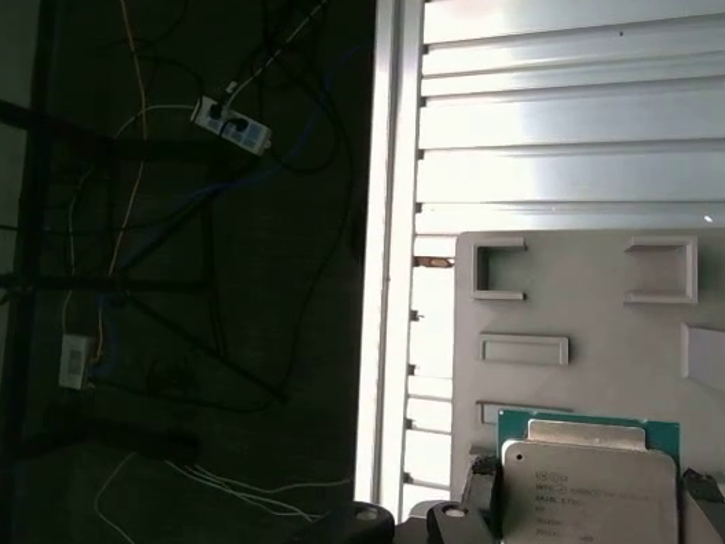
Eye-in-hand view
(1) Of the two, the ribbed metal table at (x=585, y=90) and pixel (x=354, y=126), which is closest to the camera?
Solution: the ribbed metal table at (x=585, y=90)
(2) Of the two, pixel (x=702, y=528) and pixel (x=183, y=460), which is closest to the camera?
Solution: pixel (x=702, y=528)
(3) Of the two, the grey tray at (x=585, y=310) and the cpu at (x=592, y=501), which is closest to the camera?
Solution: the cpu
(4) Of the two, pixel (x=574, y=99) and pixel (x=24, y=440), which is closest to the camera?
Solution: pixel (x=574, y=99)
(5) Estimate the distance that separates the ribbed metal table at (x=585, y=90) and the grey tray at (x=585, y=310). Give it in centimeters. Round it.
Solution: about 15 cm
(6) How far away does pixel (x=274, y=215) sit from the point where this was shot (centimeters)? Round it.
Solution: about 132 cm
(7) What depth would a depth sensor at the camera report for pixel (x=211, y=130) (centimeters)? Round it.
Solution: about 140 cm
